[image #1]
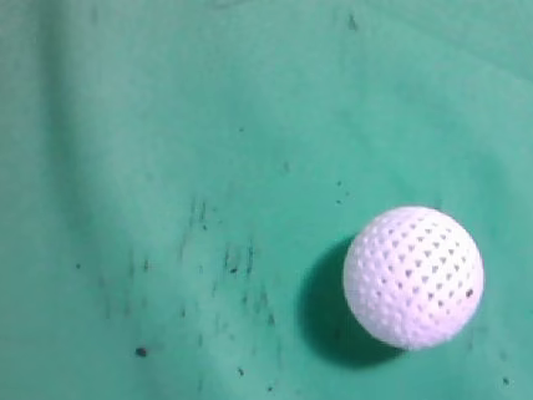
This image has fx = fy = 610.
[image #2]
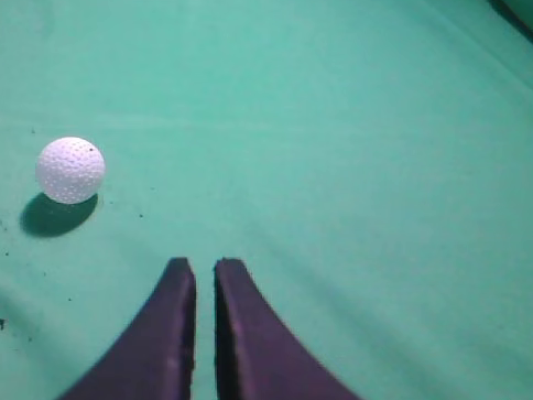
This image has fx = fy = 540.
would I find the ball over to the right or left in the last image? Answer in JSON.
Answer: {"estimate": "left"}
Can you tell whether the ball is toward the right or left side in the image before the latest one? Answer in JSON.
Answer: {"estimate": "right"}
